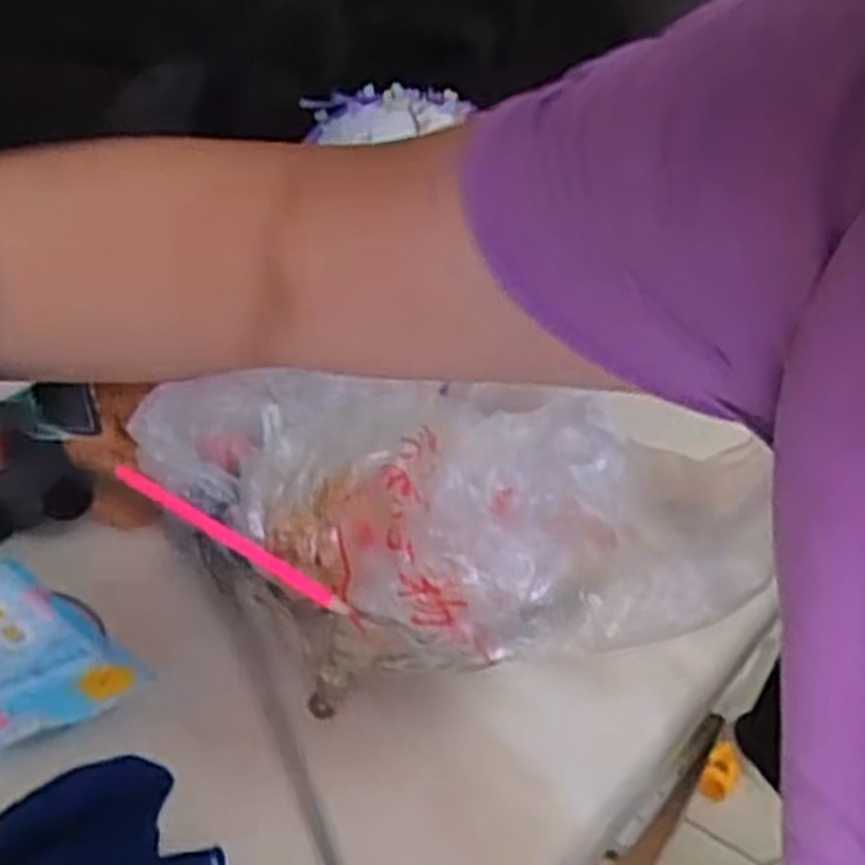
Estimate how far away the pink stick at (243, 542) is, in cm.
48.6
